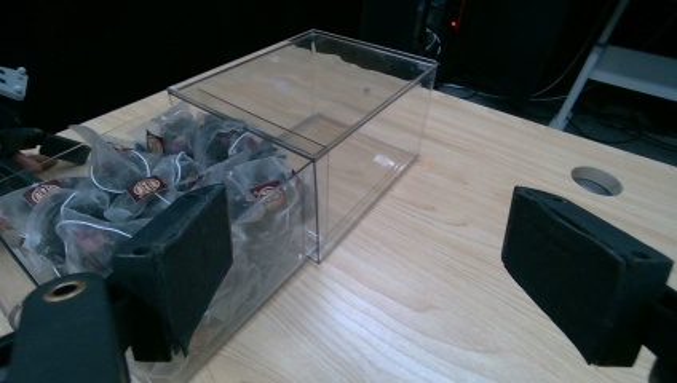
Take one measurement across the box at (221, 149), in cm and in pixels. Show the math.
Actual size ≈ 18.5 cm
Edges: (168, 89), (320, 260)
Size in pixels = √((320 - 168)² + (260 - 89)²) = 229 px
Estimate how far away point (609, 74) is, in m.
1.47
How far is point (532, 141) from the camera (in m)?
0.43
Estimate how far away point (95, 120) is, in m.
0.45
